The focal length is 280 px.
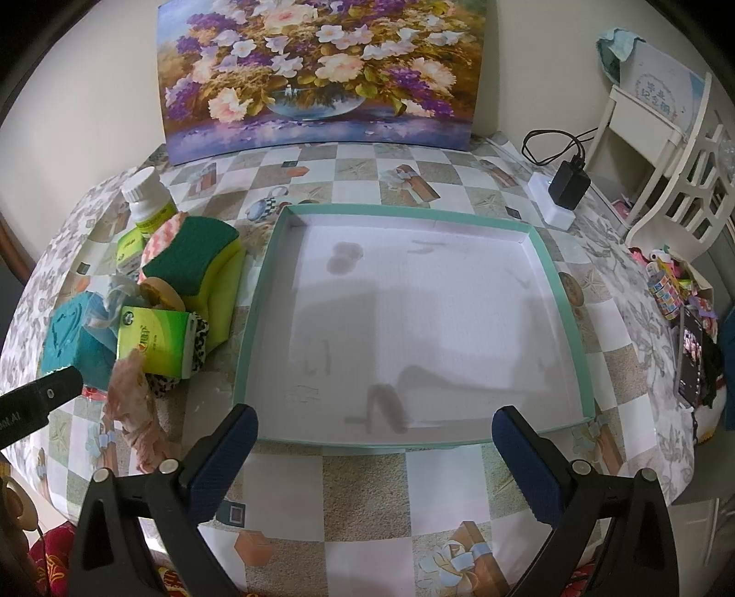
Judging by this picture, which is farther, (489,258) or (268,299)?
(489,258)

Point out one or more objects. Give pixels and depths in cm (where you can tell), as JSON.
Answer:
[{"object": "charger", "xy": [562, 188], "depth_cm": 30.8}, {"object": "white chair", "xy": [665, 160]}, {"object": "flower painting", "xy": [317, 69]}, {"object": "shallow teal-rimmed white tray", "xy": [557, 294], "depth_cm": 25.1}]

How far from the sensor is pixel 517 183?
39.5 cm

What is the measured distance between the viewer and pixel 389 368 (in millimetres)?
226

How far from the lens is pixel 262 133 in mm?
394

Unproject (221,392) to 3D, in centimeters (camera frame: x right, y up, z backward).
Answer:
(-12.7, -5.8, -20.8)

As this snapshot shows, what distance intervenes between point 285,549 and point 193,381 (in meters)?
0.160

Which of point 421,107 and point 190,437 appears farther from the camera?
point 421,107

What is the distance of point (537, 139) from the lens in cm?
46.6

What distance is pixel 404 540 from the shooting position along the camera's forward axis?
6.22 inches

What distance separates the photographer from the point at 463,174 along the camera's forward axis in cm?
38.3

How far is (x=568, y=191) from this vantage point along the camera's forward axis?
1.001ft

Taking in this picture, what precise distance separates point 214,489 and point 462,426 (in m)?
0.186

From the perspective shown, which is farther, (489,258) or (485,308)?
(489,258)

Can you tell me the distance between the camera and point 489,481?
0.183 meters

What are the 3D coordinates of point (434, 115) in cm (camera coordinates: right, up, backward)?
(11.0, 36.8, -39.2)

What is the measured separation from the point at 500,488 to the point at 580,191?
402mm

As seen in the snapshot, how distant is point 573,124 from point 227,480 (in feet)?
2.643
